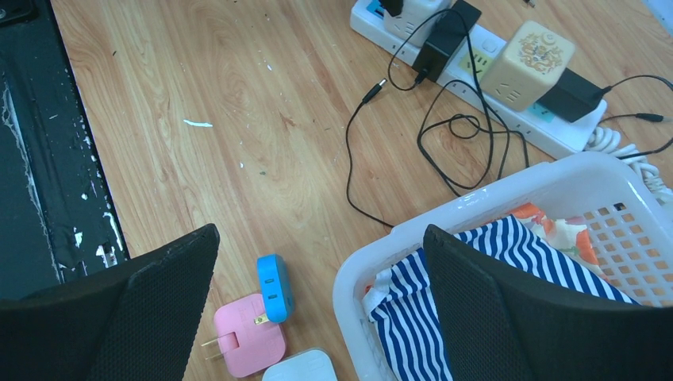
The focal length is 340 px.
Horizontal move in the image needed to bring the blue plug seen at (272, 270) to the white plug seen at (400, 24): right.
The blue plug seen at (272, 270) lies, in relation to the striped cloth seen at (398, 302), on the left side of it in the image.
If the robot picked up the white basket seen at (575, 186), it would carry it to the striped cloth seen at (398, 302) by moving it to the left in the frame.
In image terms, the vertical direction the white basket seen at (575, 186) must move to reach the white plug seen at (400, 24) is up.
